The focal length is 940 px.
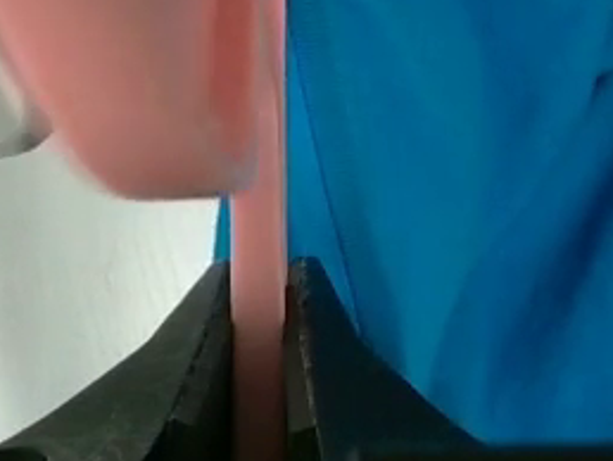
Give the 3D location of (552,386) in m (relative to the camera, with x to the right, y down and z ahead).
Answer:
(0.070, 0.044, 0.271)

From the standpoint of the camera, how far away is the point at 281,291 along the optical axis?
0.384 feet

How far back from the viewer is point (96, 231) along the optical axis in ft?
1.046

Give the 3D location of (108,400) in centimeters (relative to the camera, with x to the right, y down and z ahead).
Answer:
(-1.9, 1.6, 9.1)

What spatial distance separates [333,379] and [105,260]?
234 millimetres

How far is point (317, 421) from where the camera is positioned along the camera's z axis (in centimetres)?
8.5

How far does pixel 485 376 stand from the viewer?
27.3cm

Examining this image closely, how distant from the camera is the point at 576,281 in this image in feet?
0.882

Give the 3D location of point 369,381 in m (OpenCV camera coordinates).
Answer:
(0.006, 0.015, 0.095)

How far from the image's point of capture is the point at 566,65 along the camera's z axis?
250 millimetres

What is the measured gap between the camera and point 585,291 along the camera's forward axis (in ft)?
0.877

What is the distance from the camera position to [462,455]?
0.034 metres

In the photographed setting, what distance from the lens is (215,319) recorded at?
0.115 m

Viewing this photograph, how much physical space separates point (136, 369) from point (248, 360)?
0.012 m
